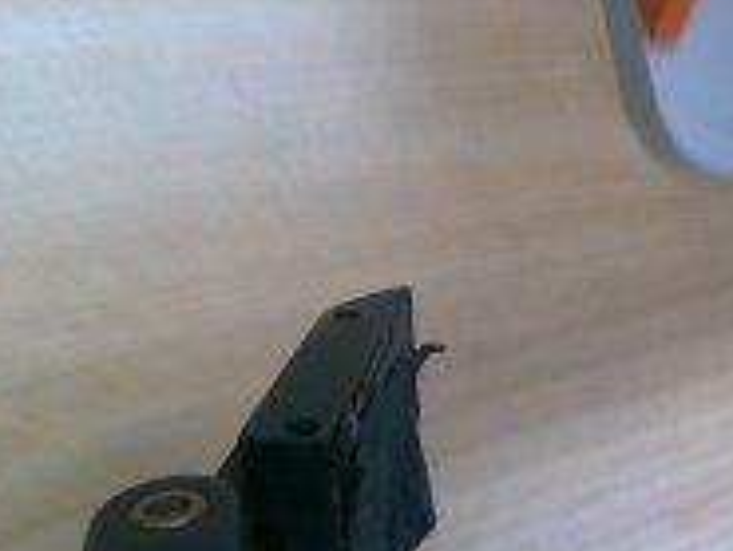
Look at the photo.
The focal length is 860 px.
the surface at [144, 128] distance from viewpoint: 15.9 centimeters
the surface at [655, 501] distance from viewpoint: 18.4 centimeters
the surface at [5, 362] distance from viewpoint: 15.4 centimeters
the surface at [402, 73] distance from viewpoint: 17.0 centimeters
